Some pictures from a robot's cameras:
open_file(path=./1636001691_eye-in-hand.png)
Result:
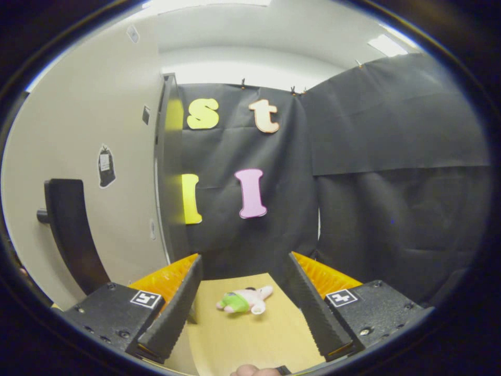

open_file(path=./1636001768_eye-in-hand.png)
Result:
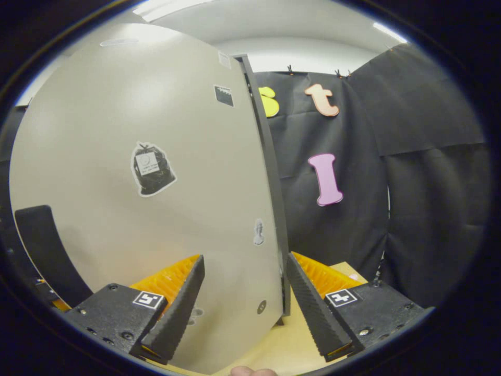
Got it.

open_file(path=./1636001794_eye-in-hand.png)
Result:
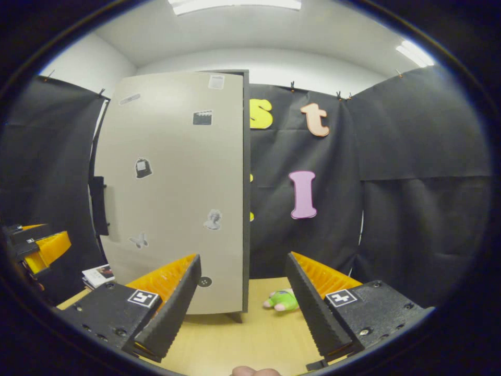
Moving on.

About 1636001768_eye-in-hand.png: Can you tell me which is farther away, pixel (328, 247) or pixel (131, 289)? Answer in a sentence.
Between pixel (131, 289) and pixel (328, 247), the one that lies farther from the camera is pixel (328, 247).
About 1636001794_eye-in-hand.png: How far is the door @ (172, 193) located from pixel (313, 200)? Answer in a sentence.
The 3D distance between the door @ (172, 193) and pixel (313, 200) comes to 32.3 inches.
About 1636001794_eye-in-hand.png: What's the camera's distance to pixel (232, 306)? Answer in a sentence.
Relative to the camera, pixel (232, 306) sits at a depth of 14.1 inches.
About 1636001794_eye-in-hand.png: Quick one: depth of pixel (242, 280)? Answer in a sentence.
The range from the camera to pixel (242, 280) is 14.2 inches.
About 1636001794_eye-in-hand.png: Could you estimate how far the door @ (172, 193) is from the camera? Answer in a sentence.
The door @ (172, 193) sits 12.7 inches from the camera.
